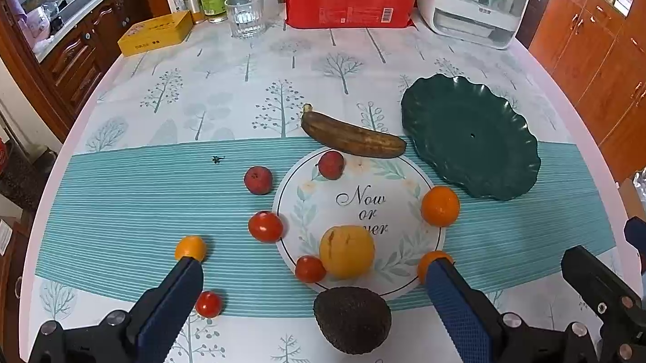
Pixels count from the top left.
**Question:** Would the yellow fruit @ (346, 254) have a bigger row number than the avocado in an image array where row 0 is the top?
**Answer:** No.

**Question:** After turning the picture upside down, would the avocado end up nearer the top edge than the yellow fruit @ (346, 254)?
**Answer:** Yes.

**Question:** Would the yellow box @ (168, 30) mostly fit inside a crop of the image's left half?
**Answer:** Yes.

